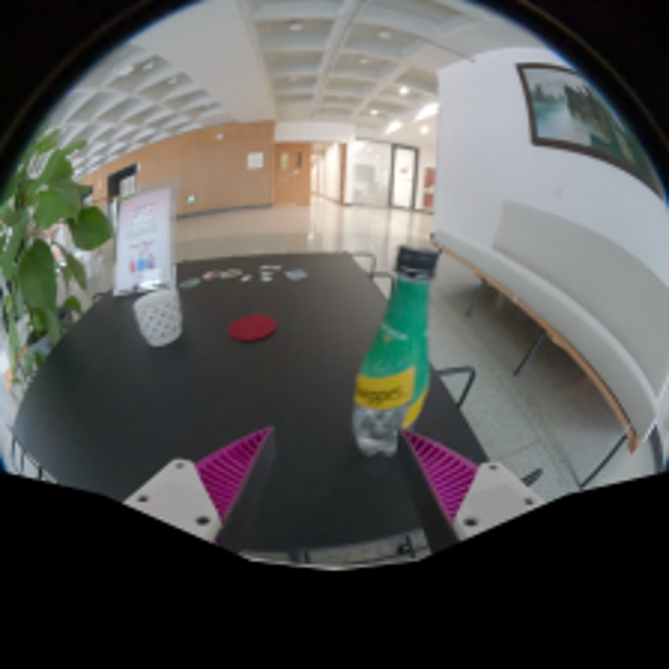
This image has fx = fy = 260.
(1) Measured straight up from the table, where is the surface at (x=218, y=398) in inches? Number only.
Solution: 0
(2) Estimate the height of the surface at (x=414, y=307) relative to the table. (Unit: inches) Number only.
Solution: 7
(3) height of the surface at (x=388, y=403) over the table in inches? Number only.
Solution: 4
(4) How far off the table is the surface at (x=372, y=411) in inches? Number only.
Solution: 3
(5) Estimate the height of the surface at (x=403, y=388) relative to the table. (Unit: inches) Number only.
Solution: 4
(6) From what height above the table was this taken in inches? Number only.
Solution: 10
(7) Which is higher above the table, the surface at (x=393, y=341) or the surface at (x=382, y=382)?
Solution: surface at (x=393, y=341)
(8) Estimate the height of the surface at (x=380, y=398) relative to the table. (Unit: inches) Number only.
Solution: 4
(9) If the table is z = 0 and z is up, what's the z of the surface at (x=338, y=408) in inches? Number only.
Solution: 0
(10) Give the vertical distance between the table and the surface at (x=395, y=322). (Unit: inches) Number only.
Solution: 6
